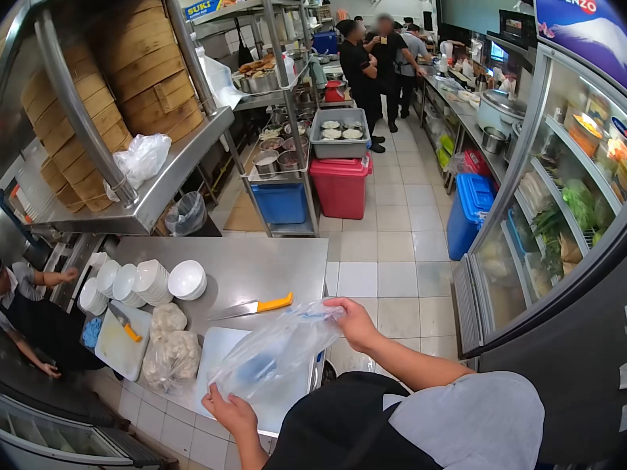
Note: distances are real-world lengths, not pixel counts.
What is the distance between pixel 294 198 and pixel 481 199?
1.323 metres

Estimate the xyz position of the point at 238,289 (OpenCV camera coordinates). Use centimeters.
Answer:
(-31.8, 23.0, 98.2)

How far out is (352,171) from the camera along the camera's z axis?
5.627 ft

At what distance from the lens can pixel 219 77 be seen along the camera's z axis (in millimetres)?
968

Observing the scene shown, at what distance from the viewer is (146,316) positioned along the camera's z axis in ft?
2.796

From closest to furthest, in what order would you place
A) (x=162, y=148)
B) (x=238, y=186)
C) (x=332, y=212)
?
(x=162, y=148)
(x=332, y=212)
(x=238, y=186)

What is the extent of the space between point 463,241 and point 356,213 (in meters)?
0.925

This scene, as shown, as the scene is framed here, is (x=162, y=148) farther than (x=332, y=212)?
No

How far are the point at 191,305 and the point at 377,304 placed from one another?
123.7cm

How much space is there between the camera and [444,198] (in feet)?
6.937

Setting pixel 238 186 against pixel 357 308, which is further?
pixel 238 186

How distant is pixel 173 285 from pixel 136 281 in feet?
0.567

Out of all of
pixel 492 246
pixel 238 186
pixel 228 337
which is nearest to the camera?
pixel 228 337

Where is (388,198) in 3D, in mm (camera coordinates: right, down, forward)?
(702, -341, 2186)

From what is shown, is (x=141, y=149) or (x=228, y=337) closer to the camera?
(x=141, y=149)

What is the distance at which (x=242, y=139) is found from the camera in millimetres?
3018

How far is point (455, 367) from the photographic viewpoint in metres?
0.389

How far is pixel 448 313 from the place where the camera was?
1.517 metres

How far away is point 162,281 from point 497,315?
5.205 ft

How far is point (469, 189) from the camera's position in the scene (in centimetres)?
138.9

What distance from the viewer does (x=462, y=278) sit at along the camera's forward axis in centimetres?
130.8

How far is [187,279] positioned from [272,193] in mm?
974

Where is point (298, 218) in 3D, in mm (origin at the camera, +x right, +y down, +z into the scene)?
(-118, -126, 1908)
